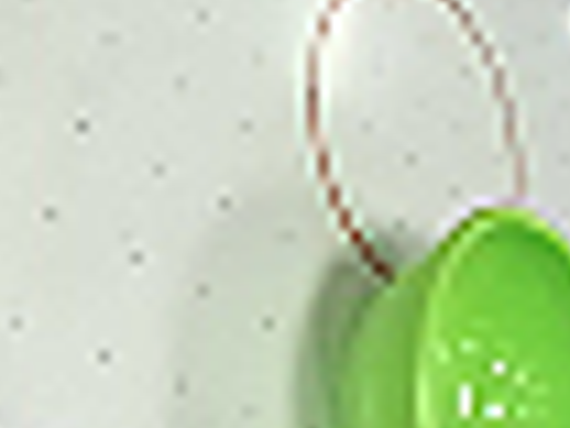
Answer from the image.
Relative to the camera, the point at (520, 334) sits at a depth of 33.7 centimeters.
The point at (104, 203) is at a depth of 26.1 centimeters.
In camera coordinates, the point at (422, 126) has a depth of 37.4 centimeters.
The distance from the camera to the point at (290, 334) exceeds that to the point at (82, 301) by 4.9 centimeters.
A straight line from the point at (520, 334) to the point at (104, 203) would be 15.3 centimeters long.
